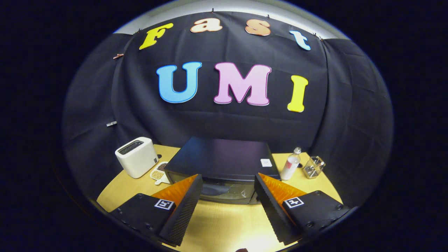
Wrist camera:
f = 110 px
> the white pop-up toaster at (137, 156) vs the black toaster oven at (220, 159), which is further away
the white pop-up toaster
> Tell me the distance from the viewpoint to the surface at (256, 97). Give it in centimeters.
72.0 cm
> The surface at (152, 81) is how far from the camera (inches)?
25.8 in
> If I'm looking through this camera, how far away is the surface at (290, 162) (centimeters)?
41.3 cm
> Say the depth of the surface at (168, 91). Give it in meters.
0.692 m
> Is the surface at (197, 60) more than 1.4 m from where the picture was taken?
no
